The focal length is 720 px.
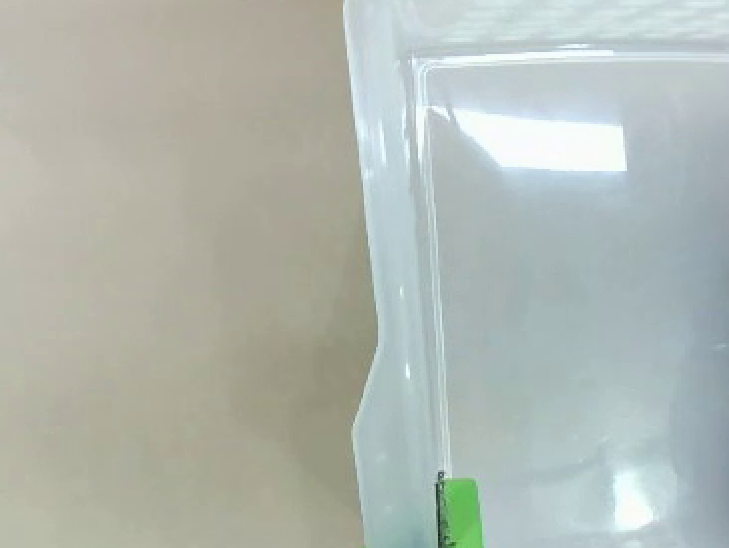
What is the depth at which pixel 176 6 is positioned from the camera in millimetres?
194

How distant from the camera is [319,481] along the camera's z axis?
0.24 metres

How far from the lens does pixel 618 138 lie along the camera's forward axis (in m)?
0.18

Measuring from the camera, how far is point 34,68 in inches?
7.99

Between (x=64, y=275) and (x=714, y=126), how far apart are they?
20.1 cm

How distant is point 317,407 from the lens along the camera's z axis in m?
0.23

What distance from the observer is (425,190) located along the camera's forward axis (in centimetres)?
18.4

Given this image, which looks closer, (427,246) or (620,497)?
(427,246)

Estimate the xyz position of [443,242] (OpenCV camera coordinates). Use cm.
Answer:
(2.1, -0.8, 19.0)

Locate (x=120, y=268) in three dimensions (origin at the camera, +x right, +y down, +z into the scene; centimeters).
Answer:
(-7.7, -0.2, 22.0)

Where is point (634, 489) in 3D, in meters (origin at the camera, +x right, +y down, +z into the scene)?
(0.085, 0.068, 0.211)

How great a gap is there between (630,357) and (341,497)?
107mm

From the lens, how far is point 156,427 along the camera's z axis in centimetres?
23.6

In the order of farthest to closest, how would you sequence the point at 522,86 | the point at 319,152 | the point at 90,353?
the point at 90,353 → the point at 319,152 → the point at 522,86

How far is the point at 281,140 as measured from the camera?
0.20 m

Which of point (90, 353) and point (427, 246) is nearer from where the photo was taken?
point (427, 246)

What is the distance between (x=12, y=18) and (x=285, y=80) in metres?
0.09

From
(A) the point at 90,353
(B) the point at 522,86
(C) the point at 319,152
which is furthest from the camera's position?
(A) the point at 90,353

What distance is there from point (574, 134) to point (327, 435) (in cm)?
12.2

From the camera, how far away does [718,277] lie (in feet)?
0.62

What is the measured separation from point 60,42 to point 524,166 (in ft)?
0.47

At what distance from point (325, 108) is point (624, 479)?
145 millimetres
